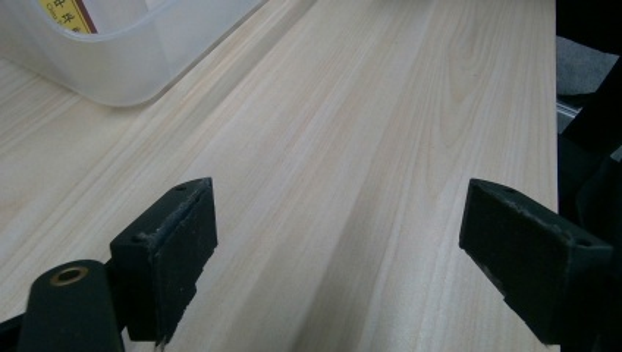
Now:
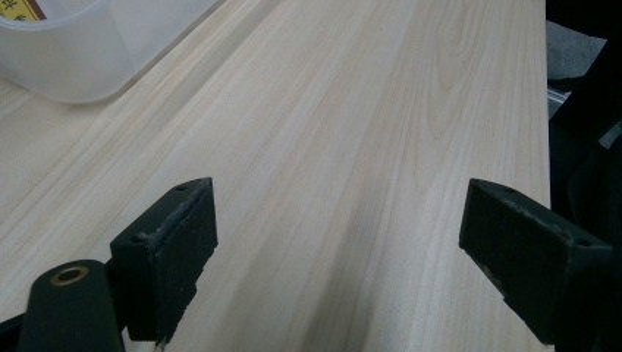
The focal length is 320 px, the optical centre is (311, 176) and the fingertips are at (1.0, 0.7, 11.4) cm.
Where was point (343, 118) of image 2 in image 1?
[359, 125]
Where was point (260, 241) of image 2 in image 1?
[282, 236]
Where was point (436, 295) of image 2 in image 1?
[446, 292]
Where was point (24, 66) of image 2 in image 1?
[76, 72]
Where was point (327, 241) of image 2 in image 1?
[344, 238]
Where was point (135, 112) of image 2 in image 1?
[169, 115]
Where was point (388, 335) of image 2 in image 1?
[400, 327]
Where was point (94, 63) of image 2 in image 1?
[137, 71]
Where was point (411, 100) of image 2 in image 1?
[424, 110]
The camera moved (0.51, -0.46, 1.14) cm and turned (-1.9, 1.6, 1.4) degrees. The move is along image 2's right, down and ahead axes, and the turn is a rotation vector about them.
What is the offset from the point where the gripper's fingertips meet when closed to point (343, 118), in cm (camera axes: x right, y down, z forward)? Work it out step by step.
In image 1: (359, 125)
Lens distortion: small
With the camera's turn undone = (359, 125) rotated by (1.9, -1.6, -1.4) degrees = (349, 113)
Parallax in x = 349 − 343 = 6 px, too small to triangulate
Estimated depth ≈ 17.8 cm
Right of the camera = (x − centre x) × depth / focal length = (343 − 311) × 17.8 / 320 = 1.8 cm
Down from the camera = (y − centre y) × depth / focal length = (118 − 176) × 17.8 / 320 = -3.2 cm
From the fingertips = (right, down, depth) − fingertips = (1.8, -3.2, 17.8) − (1.0, 0.7, 11.4) = (0.8, -3.9, 6.4) cm
Would closing now pinch that exact spot? no
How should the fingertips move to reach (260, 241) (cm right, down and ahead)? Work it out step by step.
In image 1: (282, 236)
Lens distortion: small
With the camera's turn undone = (282, 236) rotated by (1.9, -1.6, -1.4) degrees = (274, 226)
Parallax in y = 226 − 241 = -15 px
Pixels from centre = 226 − 176 = 50 px
Depth = (focal length × move down − pixels from centre × move ahead) / parallax = (320 × (-0.46) − 50 × 1.14) / (-15) = (-147.2 − 57) / (-15) = -204.2 / (-15) = 13.6 cm
Right of the camera = (x − centre x) × depth / focal length = (260 − 311) × 13.6 / 320 = -2.2 cm
Down from the camera = (y − centre y) × depth / focal length = (241 − 176) × 13.6 / 320 = 2.8 cm
From the fingertips = (right, down, depth) − fingertips = (-2.2, 2.8, 13.6) − (1.0, 0.7, 11.4) = (-3.2, 2.1, 2.2) cm
Would closing now pinch that exact spot? no
